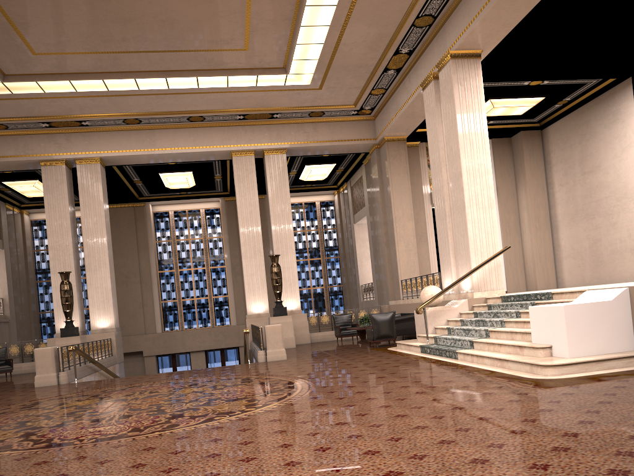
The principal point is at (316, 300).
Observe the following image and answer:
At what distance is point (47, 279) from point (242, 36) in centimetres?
1559

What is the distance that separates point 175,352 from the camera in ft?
76.1

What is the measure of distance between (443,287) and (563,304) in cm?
641

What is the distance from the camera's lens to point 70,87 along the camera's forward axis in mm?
13983

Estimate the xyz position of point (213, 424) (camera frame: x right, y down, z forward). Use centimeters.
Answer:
(-104, 125, 551)

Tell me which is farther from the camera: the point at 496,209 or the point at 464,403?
the point at 496,209

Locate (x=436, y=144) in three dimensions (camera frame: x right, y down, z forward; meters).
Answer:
(2.85, -3.73, 13.06)

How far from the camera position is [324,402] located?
6186 millimetres

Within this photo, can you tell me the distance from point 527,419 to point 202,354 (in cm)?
2031

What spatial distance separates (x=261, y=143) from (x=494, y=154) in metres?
8.04

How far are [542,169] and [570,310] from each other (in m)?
13.2

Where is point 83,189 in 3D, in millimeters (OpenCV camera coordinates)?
(-7181, -3398, 16759)

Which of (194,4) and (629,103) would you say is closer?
(194,4)

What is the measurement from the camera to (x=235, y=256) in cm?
2409

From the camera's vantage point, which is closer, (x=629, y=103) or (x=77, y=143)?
(x=629, y=103)

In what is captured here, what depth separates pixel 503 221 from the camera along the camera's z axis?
1887 cm

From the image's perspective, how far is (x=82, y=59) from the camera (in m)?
12.8

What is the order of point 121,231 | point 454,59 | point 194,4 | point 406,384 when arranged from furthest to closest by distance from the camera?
point 121,231, point 454,59, point 194,4, point 406,384

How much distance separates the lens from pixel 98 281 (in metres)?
16.7

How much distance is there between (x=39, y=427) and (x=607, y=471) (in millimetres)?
5927

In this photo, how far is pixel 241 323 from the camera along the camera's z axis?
2405 cm

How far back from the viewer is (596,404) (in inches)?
187

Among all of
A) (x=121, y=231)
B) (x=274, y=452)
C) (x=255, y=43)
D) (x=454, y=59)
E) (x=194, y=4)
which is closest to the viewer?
(x=274, y=452)
